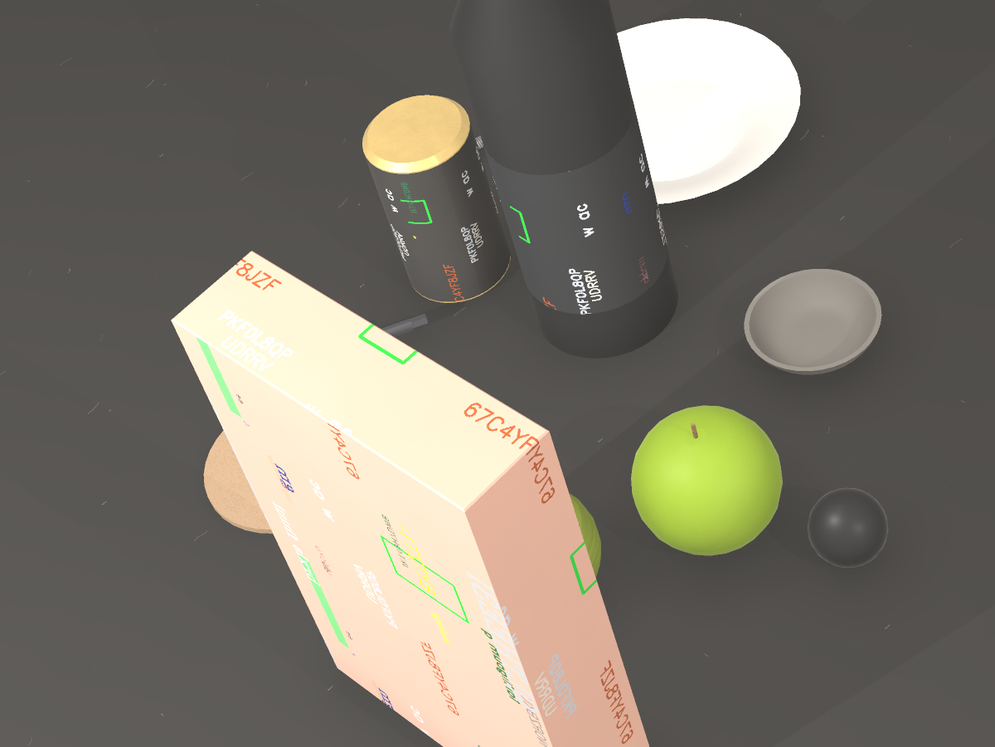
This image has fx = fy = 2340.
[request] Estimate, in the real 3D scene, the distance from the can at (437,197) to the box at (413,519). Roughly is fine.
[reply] 40 cm
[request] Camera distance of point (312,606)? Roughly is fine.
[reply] 125 cm
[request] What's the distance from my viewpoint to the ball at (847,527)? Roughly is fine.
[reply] 124 cm
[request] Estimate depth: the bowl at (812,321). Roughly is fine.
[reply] 138 cm
